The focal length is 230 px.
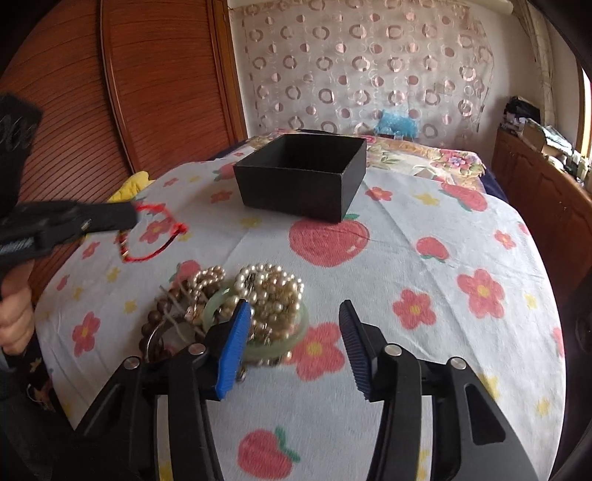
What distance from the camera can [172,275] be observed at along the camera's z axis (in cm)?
20.6

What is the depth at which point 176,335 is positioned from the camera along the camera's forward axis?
0.510ft

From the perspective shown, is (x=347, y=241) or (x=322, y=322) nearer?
(x=322, y=322)

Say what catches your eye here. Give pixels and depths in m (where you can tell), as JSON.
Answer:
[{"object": "wooden wardrobe", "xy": [148, 92], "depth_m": 0.663}, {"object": "open black box", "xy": [292, 193], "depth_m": 0.233}, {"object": "strawberry tablecloth", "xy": [407, 265], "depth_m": 0.183}, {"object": "red cord bracelet", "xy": [159, 252]}, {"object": "green jade bangle", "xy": [300, 329]}, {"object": "yellow cloth", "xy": [132, 183], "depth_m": 0.549}]

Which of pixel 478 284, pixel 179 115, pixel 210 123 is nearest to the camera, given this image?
pixel 478 284

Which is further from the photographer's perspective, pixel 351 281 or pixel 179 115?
pixel 179 115

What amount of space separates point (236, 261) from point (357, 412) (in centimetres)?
16.3

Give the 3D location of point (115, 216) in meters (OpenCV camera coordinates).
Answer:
(-0.113, -0.021, 0.110)

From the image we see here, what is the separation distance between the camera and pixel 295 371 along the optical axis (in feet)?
0.431

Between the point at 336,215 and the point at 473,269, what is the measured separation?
150mm

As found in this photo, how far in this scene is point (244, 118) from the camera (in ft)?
6.842

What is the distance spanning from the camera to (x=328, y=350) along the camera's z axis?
0.140m

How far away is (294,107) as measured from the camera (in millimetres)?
1878

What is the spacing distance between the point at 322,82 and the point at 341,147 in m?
1.894

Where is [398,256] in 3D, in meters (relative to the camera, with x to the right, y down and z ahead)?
(0.094, 0.006, 0.192)

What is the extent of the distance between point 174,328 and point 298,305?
0.337 ft

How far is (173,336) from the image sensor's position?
15.5 centimetres

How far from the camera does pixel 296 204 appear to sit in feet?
0.791
